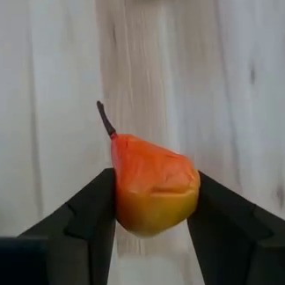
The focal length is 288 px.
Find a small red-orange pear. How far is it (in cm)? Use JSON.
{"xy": [152, 186], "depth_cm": 8.3}
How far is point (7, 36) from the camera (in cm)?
18.5
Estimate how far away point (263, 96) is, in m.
0.178
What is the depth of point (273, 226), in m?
0.063
